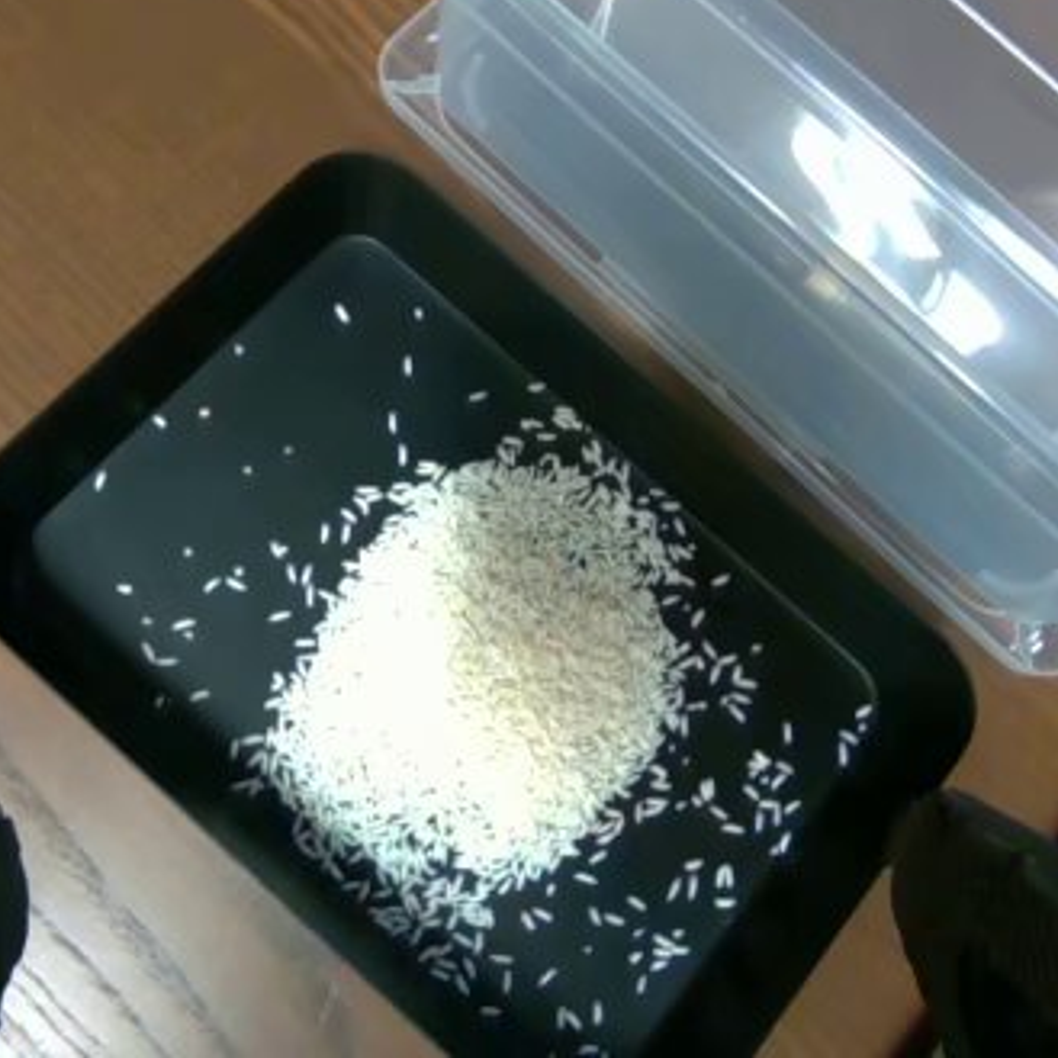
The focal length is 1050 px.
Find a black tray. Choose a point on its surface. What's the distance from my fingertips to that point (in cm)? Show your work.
Where the fingertips would meet: pixel (441, 851), depth ≈ 9.5 cm
Black tray: pixel (355, 242), depth ≈ 36.5 cm
Forward = object depth - fingertip depth = 36.5 - 9.5 = 27.0 cm
Right of the fingertips ≈ -3.3 cm
Down from the fingertips ≈ -11.7 cm
Distance = √(forward² + right² + down²) = √(27.0² + (-3.3)² + (-11.7)²) = 29.6 cm
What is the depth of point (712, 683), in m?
0.346
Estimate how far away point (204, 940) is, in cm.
31.2
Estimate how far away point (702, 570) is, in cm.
35.4
